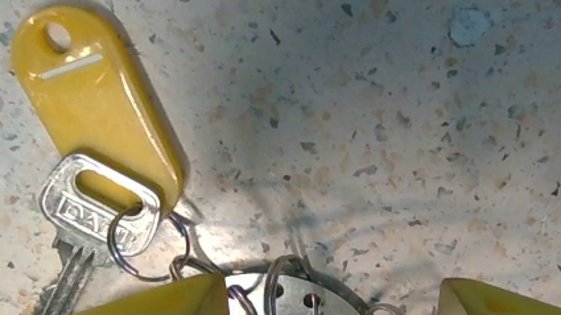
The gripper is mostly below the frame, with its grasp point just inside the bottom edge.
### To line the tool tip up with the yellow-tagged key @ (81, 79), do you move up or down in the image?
Up

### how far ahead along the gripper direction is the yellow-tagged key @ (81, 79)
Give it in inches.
1.0 in

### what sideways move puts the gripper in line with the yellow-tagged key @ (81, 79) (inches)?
2.0 in left

